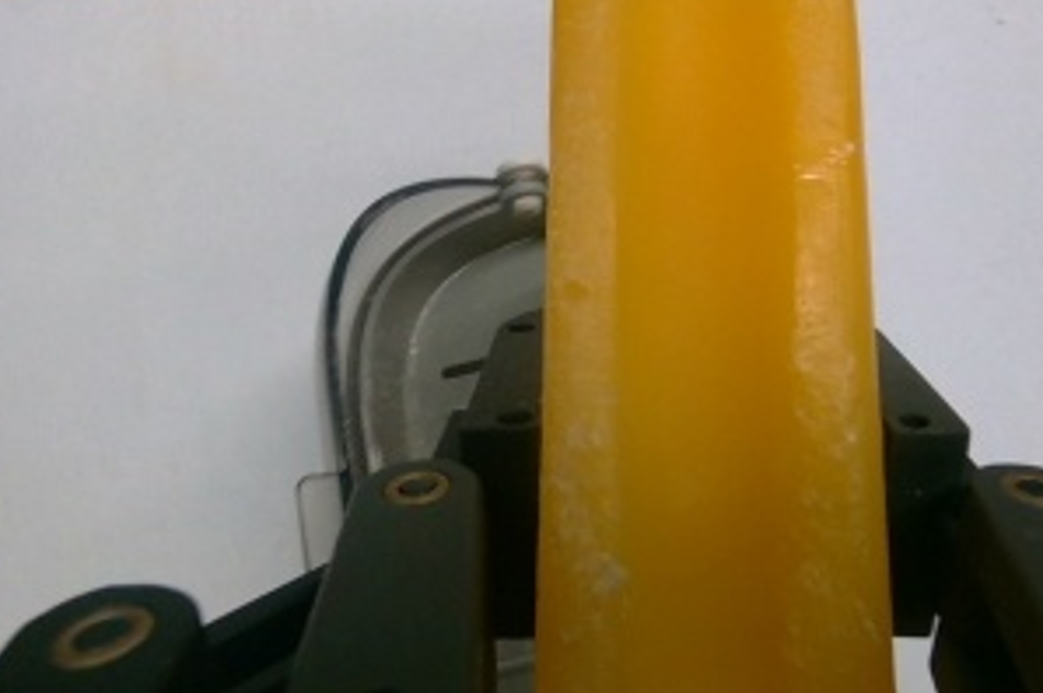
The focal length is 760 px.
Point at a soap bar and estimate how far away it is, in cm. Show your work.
Pixel: (712, 593)
Opposite edges: (544, 388), (876, 388)
Span in the image = 876 - 544 = 332 px
Actual span ≈ 3.3 cm
Distance = focal length × actual span / span in the image = 760 × 3.3 / 332 = 7.6 cm
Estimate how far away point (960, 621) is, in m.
0.078
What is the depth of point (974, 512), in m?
0.075
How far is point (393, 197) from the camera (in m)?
0.189
